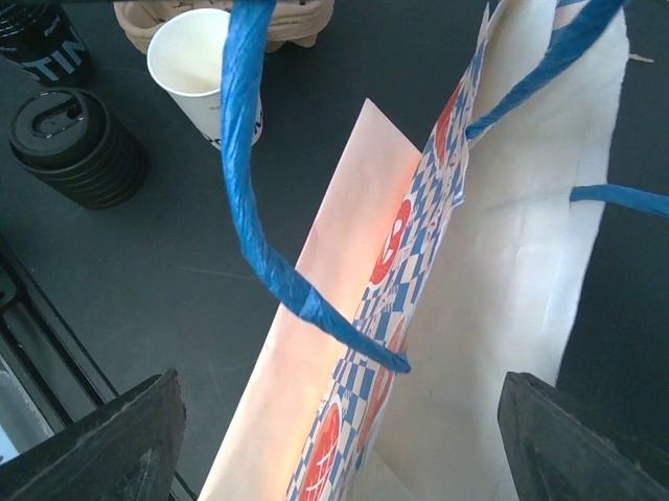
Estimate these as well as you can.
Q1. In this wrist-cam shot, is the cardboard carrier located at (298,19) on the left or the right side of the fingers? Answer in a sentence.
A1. With respect to the fingers, the cardboard carrier located at (298,19) is located on the left.

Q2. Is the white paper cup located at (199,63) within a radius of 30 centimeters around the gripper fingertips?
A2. no

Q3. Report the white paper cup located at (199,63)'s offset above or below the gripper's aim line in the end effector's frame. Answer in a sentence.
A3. In the gripper frame, the vertical correction needed to align with the white paper cup located at (199,63) is 6.5 centimeters up.

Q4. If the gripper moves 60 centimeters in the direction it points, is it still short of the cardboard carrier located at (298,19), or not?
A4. no

